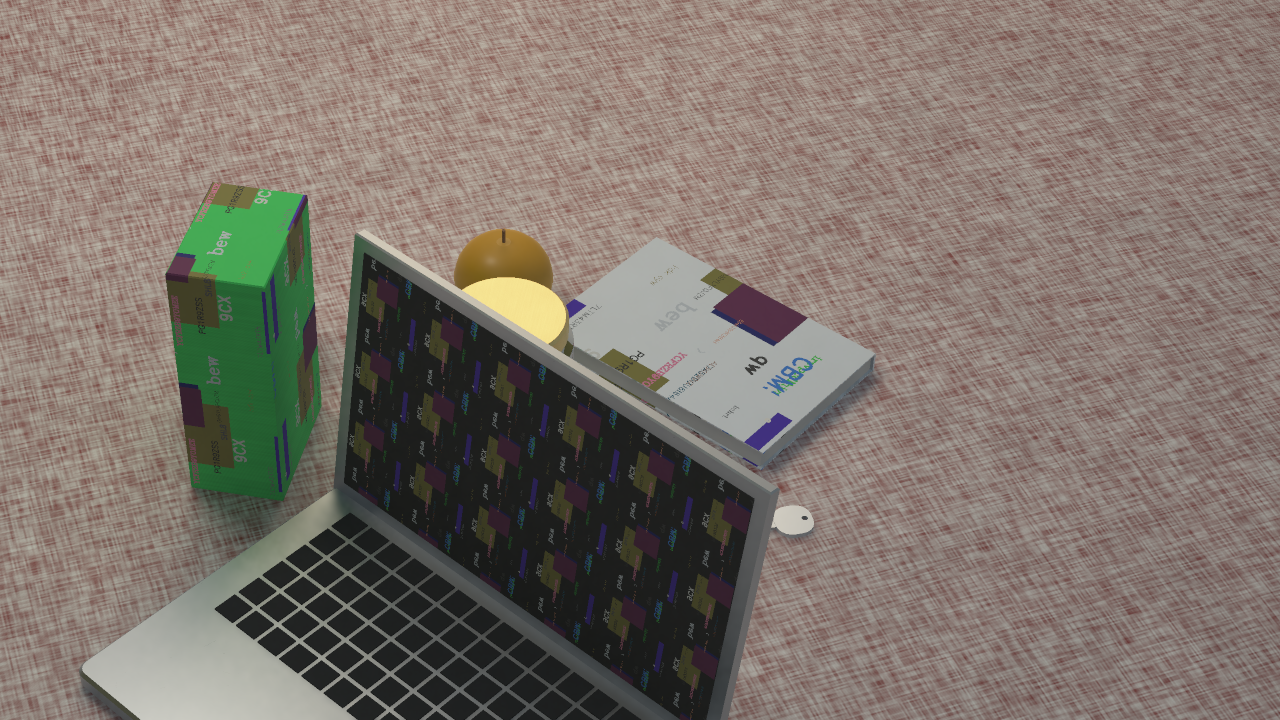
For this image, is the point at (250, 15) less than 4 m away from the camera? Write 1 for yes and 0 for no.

1

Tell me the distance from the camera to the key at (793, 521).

1.46 m

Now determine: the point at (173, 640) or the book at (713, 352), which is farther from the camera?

the book at (713, 352)

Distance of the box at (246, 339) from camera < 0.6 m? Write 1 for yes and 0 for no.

0

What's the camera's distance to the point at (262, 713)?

1.31 m

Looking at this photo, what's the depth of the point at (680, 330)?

1.57 m

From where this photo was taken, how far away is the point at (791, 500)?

1.47 m

